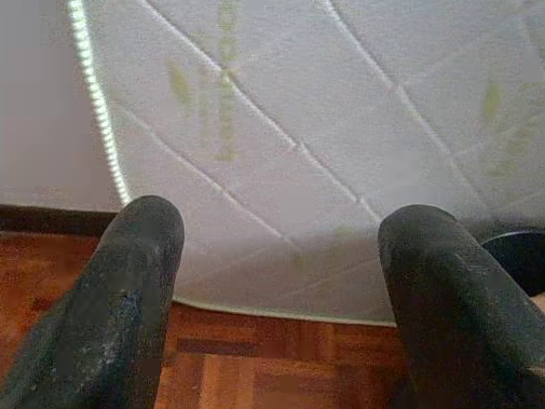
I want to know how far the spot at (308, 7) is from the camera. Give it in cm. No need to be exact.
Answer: About 36 cm from the camera.
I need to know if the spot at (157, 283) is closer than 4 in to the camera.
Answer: Yes.
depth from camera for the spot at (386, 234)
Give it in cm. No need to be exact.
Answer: Estimated at 10 cm.
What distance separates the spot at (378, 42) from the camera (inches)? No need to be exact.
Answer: 15 in, roughly.
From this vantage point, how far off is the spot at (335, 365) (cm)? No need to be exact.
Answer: Its depth is about 69 cm.
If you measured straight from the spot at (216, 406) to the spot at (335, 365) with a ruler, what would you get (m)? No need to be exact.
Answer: Estimated: 0.19 m.
